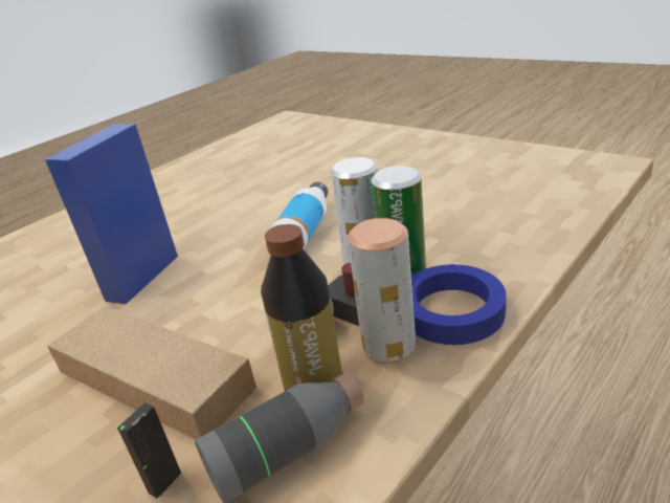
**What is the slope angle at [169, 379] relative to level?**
Approximately 0 deg

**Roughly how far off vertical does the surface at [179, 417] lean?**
Approximately 0 deg

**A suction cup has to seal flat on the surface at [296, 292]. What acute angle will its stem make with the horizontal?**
Approximately 25 deg

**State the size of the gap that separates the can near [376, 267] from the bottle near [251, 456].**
Approximately 0.052 m

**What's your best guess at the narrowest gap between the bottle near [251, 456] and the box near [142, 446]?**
Approximately 0.020 m

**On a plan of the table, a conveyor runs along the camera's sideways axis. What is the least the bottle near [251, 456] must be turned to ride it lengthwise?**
Approximately 33 deg

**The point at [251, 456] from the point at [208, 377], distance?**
Approximately 0.105 m

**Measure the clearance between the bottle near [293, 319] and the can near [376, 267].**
Approximately 0.031 m

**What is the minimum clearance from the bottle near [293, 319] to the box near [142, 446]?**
Approximately 0.109 m

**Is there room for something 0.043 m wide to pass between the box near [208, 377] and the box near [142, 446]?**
No

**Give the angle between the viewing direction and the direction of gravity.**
Approximately 59 deg

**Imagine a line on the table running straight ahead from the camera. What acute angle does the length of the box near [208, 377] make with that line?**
Approximately 53 deg

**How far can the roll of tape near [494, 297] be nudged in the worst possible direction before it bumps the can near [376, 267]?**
Approximately 0.005 m

